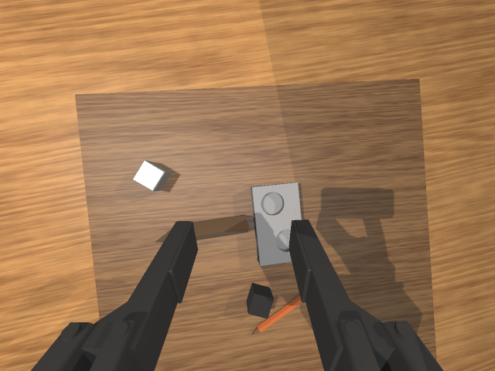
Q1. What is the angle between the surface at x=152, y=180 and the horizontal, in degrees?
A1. 1°

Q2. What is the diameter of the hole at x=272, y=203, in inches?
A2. 1 inch

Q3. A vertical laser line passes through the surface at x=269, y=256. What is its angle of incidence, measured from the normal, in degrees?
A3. 0°

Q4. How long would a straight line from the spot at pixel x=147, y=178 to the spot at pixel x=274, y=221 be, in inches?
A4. 6 inches

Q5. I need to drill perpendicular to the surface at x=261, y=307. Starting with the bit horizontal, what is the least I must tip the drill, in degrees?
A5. 90°

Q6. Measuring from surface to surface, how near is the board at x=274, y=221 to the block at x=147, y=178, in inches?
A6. 4 inches

